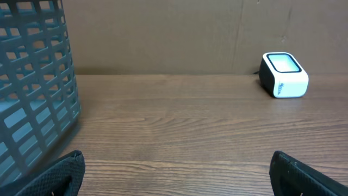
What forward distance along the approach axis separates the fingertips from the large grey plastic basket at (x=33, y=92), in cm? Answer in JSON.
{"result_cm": 14.2}
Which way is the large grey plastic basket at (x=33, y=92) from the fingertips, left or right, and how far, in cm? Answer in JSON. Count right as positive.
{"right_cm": -18.8}
